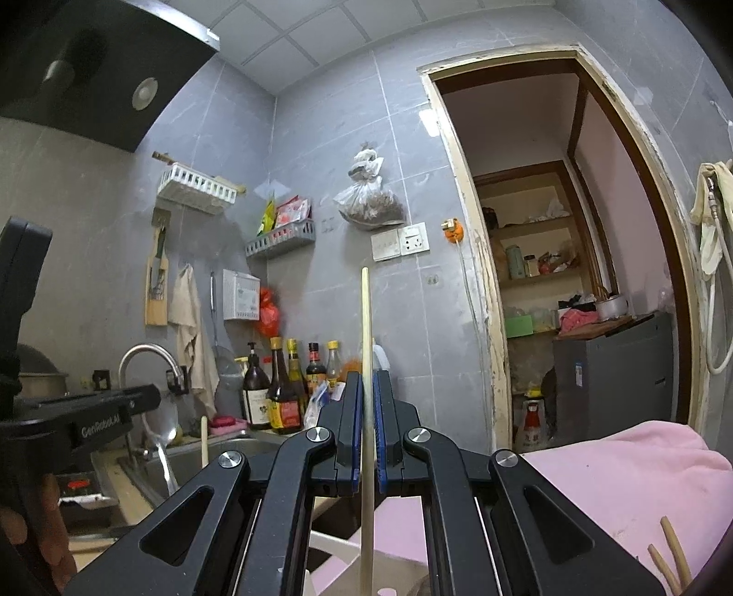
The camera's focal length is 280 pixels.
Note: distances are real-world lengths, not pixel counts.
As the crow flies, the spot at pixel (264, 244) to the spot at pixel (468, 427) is 0.862 m.
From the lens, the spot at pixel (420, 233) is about 0.789 m away.
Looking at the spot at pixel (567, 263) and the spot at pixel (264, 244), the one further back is the spot at pixel (567, 263).
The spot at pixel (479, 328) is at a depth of 0.699 m.
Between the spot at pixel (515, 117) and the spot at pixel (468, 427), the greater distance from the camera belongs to the spot at pixel (515, 117).
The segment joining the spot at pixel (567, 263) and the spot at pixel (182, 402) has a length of 2.263 m.
